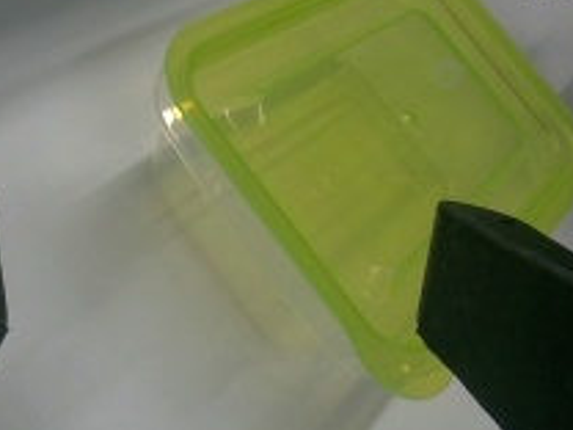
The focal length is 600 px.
The spot at pixel column 458, row 423: less than 0.1 metres from camera?
No.

depth from camera for the spot at pixel column 455, row 12
Somewhere near 0.243 metres.

i need the depth for the spot at pixel column 114, row 285
Approximately 0.170 metres.

In terms of distance from the camera, does the spot at pixel column 67, row 387 exceed the spot at pixel column 78, row 117?
No.

